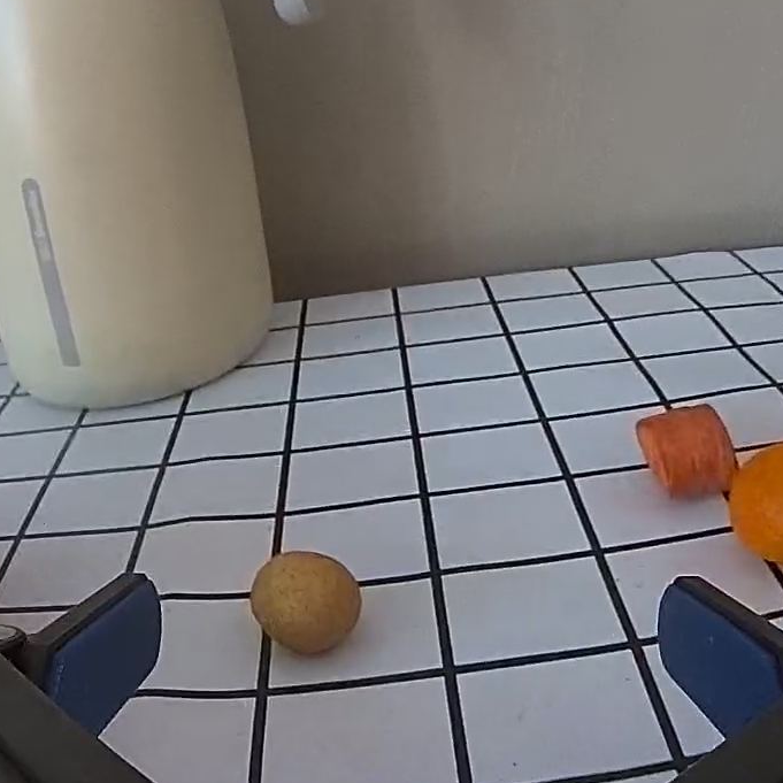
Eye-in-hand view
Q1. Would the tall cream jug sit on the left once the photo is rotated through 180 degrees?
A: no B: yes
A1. A

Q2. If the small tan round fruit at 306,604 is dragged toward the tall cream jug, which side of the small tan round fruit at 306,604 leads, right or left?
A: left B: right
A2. A

